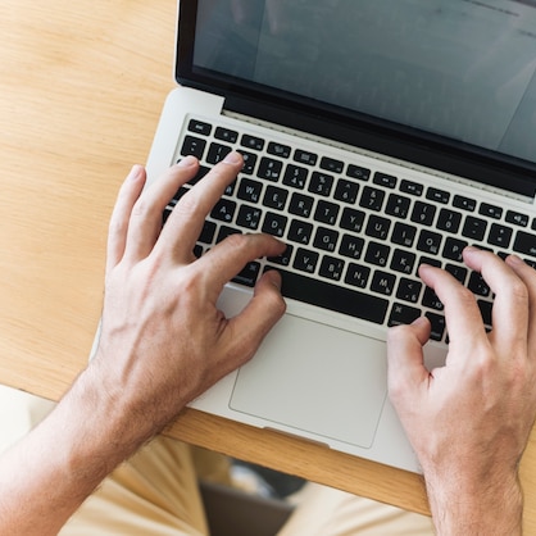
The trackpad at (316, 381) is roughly 10 centimeters across.
